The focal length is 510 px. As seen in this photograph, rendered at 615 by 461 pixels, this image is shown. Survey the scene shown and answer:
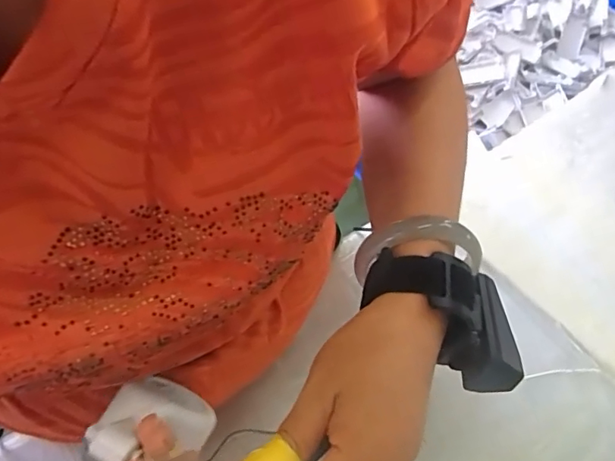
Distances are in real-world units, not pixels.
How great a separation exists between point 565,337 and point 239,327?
30.6cm

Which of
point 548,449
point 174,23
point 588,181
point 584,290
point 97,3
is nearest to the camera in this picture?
point 97,3

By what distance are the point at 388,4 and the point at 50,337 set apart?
187 millimetres

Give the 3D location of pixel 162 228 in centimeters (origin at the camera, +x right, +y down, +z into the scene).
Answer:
(-5.9, 0.1, 23.0)

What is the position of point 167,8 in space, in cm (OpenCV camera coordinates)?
(-4.4, -7.1, 18.9)

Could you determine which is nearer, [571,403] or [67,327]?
[67,327]

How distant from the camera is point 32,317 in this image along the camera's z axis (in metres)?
0.220

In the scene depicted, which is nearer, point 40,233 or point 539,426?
point 40,233

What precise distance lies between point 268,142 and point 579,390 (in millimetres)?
365

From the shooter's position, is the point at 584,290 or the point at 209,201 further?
the point at 584,290

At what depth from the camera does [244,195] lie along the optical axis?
22.7 cm

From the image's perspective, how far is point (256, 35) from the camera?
196 millimetres

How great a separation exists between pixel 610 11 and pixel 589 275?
627 millimetres

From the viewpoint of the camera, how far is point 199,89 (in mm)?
205

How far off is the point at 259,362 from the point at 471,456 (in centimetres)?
19.0

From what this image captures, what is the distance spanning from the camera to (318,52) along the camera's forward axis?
0.653ft

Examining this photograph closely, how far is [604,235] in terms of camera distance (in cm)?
49.5

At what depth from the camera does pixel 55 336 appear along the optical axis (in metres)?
0.222

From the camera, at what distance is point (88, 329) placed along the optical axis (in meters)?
0.227

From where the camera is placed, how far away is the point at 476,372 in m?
0.271

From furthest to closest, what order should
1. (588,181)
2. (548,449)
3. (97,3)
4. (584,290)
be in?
1. (588,181)
2. (584,290)
3. (548,449)
4. (97,3)

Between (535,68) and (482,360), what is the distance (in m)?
0.690

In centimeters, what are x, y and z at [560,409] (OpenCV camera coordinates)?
(21.8, 15.5, 40.3)
